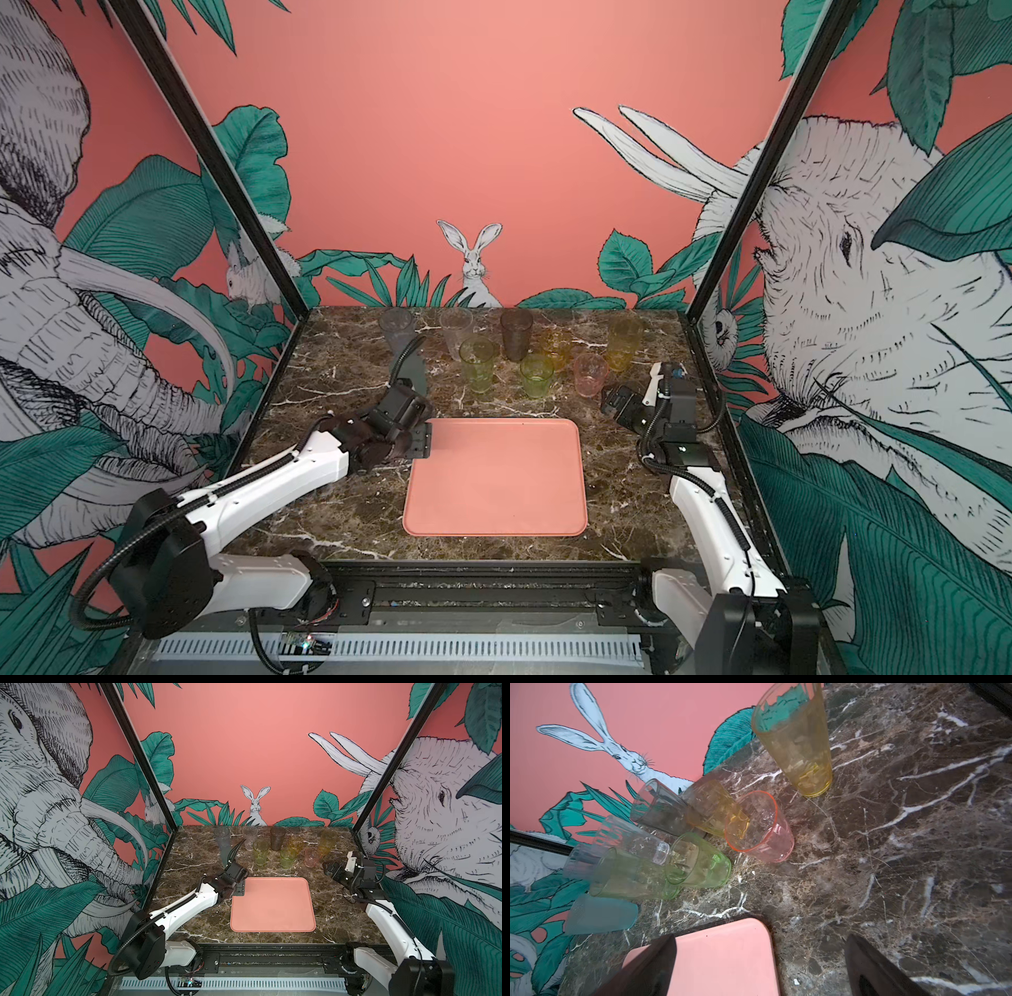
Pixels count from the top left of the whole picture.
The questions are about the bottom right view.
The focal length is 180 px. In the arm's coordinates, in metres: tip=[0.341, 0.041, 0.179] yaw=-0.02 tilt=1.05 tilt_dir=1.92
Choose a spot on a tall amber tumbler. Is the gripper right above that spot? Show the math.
Tall amber tumbler: at (798, 745)
Spot straight below the gripper: (827, 942)
Gap right in the picture ≈ 0.027 m (measured in the arm's xy plane; from this camera angle, the point appears left of the landing spot)
Gap up in the picture ≈ 0.196 m
Picture right, in the arm's axes = (cos(yaw), sin(yaw)) = (cos(-0.02), sin(-0.02)) = (1.000, -0.020)
Picture up, in the arm's axes = (-sin(yaw), cos(yaw)) = (0.020, 1.000)
Move = gap right × picture right + gap up × picture up = 0.027 × (1.000, -0.020) + 0.196 × (0.020, 1.000) = (0.031, 0.195) m
Target = tip + move = (0.341, 0.041) + (0.031, 0.195) = (0.372, 0.236) m
Distance to move = √(0.031² + 0.195²) = 0.197 m
Lined up (within 0.02 m)? 0.197 ≥ 0.02, so no
